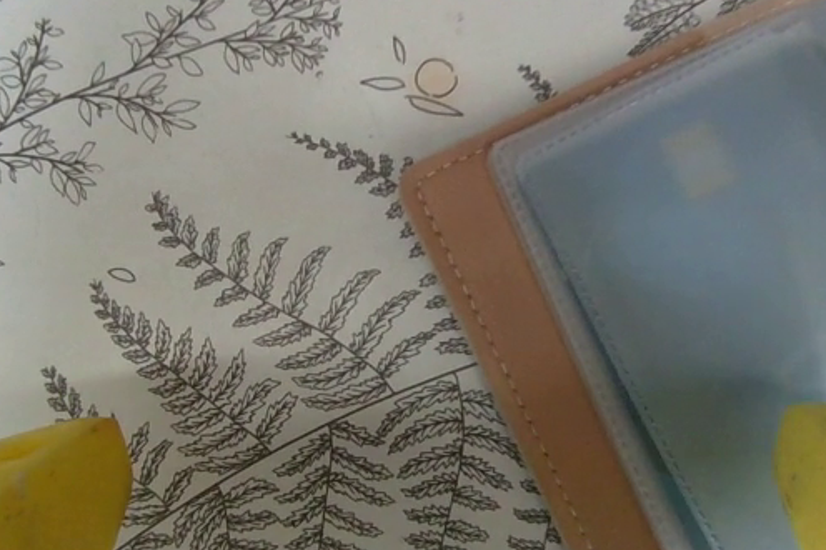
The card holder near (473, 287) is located 3 centimetres from the end effector's fingertips.
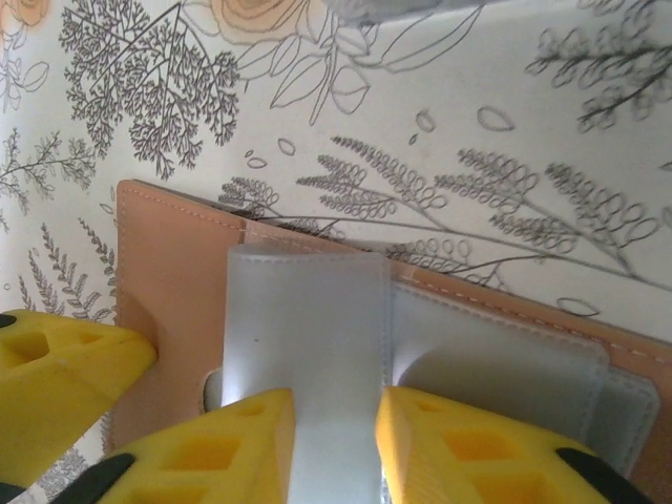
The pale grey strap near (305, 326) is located 2 centimetres from the end effector's fingertips.
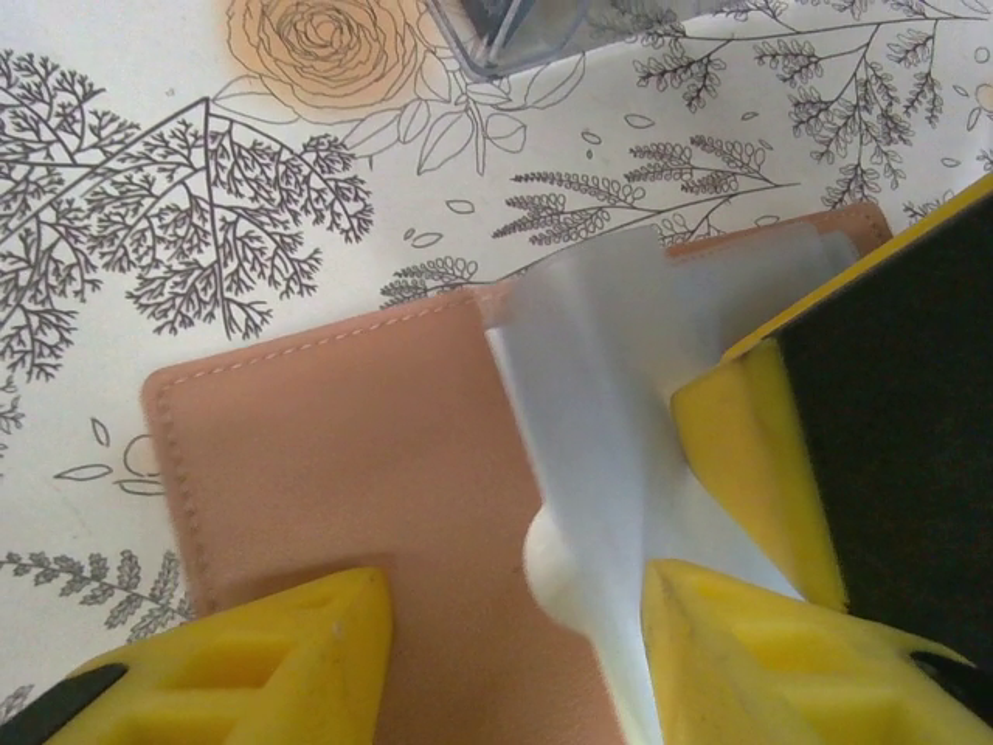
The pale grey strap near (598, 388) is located 4 centimetres from the end effector's fingertips.
